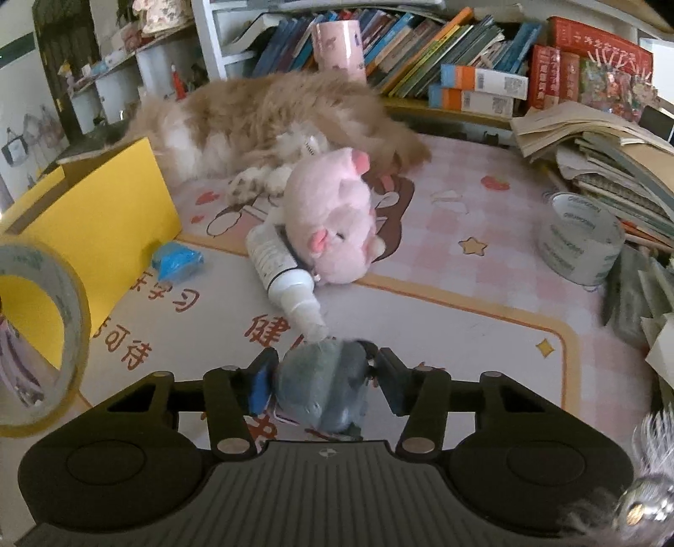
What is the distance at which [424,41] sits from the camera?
0.430m

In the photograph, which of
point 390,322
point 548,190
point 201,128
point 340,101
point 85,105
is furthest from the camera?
point 85,105

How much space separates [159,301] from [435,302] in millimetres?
234

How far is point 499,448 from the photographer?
0.164ft

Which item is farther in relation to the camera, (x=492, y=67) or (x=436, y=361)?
(x=492, y=67)

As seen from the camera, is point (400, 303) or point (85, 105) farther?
point (85, 105)

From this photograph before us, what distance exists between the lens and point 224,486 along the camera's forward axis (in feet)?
0.145

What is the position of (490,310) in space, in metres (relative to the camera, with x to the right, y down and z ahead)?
(0.119, 0.022, 0.206)

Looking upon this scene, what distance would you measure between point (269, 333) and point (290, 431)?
0.075 metres

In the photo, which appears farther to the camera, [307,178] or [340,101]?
[340,101]

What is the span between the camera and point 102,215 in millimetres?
231

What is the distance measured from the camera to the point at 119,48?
721mm

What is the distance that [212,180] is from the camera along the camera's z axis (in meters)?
0.430

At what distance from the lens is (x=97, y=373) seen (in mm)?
204

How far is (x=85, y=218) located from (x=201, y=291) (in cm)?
13.0

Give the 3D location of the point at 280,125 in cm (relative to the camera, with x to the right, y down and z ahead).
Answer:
(-6.0, -20.3, 37.6)

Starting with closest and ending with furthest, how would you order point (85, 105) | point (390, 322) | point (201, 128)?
point (390, 322), point (201, 128), point (85, 105)

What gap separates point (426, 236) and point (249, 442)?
0.824 ft

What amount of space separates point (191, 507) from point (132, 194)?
304 mm

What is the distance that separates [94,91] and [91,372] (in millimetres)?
1692

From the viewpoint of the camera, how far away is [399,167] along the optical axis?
368mm

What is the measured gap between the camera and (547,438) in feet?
0.161

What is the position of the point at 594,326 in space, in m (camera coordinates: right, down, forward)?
(0.208, 0.036, 0.176)
